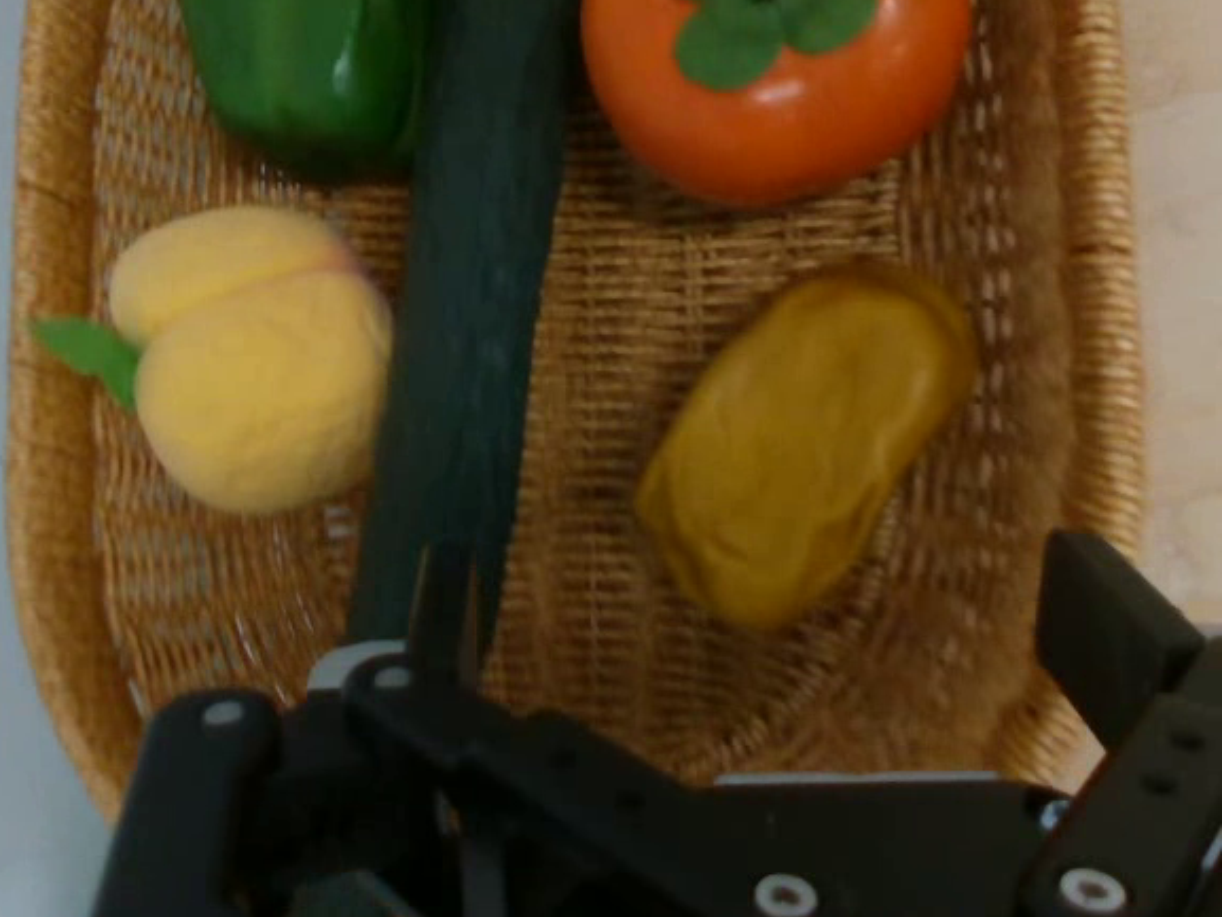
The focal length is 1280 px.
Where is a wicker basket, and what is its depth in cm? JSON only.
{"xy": [68, 625], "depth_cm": 32.8}
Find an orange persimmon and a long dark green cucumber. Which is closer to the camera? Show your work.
Orange persimmon: pixel (778, 51), depth ≈ 27.9 cm
Long dark green cucumber: pixel (471, 329), depth ≈ 31.2 cm
Compare the depths: 27.9 < 31.2
Answer: orange persimmon
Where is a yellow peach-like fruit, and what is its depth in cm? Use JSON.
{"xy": [259, 369], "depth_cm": 30.9}
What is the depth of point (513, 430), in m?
0.315
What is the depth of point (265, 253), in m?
0.318
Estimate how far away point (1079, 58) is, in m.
0.267
